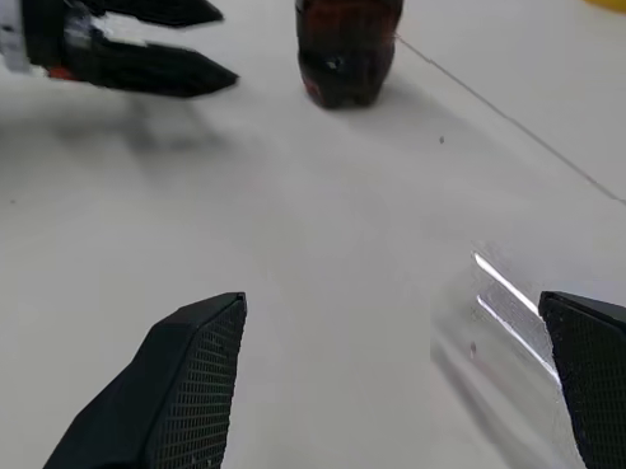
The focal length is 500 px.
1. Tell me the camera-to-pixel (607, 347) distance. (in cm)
About 7.5 centimeters
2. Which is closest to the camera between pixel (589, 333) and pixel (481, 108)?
Pixel (589, 333)
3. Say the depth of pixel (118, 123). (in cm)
About 32.3 centimeters
